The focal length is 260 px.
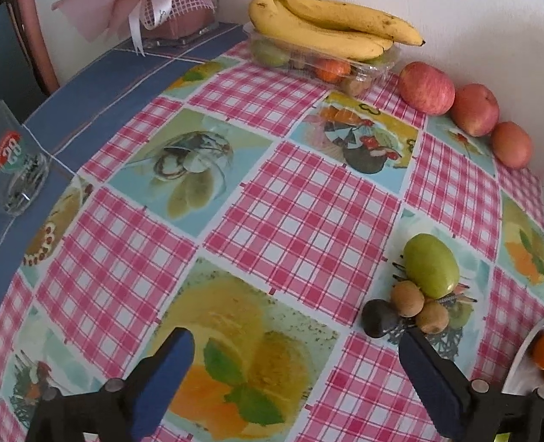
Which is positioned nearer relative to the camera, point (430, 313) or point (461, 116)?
point (430, 313)

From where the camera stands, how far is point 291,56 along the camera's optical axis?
11.03 inches

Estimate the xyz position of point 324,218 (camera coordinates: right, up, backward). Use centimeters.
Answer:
(4.1, 0.3, -20.4)

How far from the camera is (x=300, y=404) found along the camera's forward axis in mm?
139

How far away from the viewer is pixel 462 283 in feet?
0.60

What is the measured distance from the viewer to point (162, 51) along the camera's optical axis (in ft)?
1.11

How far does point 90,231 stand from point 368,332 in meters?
0.24

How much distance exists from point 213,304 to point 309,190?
0.12m

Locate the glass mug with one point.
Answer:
(7, 164)

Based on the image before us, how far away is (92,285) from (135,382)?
146 mm

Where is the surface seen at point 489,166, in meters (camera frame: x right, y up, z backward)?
(0.284, 0.085, -0.257)

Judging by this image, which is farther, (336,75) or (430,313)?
(336,75)

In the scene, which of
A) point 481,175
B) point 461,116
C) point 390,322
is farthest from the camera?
point 461,116

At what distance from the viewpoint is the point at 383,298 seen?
0.17 m

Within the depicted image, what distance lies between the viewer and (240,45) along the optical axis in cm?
34.1

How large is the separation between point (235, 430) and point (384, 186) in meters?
0.23

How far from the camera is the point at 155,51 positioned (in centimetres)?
34.1

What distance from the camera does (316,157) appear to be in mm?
231
